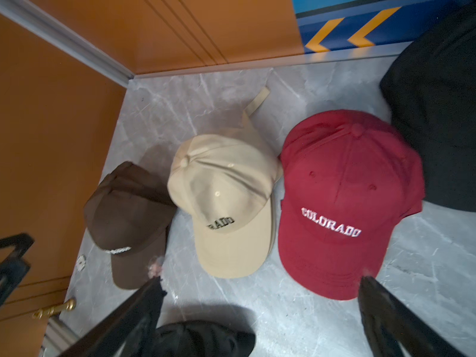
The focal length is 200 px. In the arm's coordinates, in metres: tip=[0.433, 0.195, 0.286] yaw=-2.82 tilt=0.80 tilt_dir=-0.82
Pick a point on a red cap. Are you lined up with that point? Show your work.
Red cap: at (346, 197)
Spot straight below the gripper: (320, 249)
Error right in the picture ≈ 0.041 m
Error up in the picture ≈ 0.059 m
Picture right, in the arm's axes = (cos(yaw), sin(yaw)) = (cos(-2.82), sin(-2.82)) = (-0.949, -0.316)
Picture up, in the arm's axes = (-sin(yaw), cos(yaw)) = (0.316, -0.949)
Move = error right × picture right + error up × picture up = 0.041 × (-0.949, -0.316) + 0.059 × (0.316, -0.949) = (-0.020, -0.069) m
Goal = tip + move = (0.433, 0.195) + (-0.020, -0.069) = (0.413, 0.126) m
Length of the move = √((-0.020)² + (-0.069)²) = 0.072 m
Lined up (within 0.02 m)? 0.072 ≥ 0.02, so no
